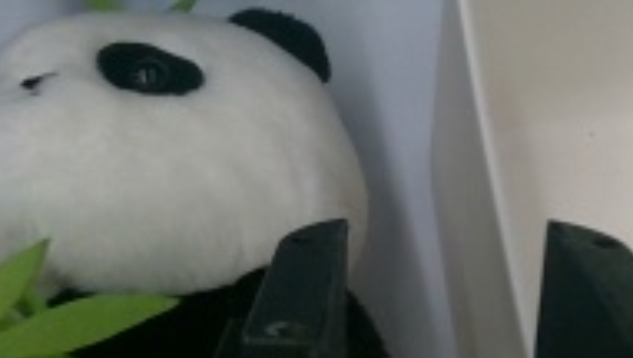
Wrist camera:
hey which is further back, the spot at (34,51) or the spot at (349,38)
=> The spot at (349,38)
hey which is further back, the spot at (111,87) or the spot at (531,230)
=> The spot at (531,230)
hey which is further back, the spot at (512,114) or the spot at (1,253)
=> The spot at (512,114)
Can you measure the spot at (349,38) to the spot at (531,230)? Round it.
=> 0.11 m
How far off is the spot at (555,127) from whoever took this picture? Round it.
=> 0.29 m
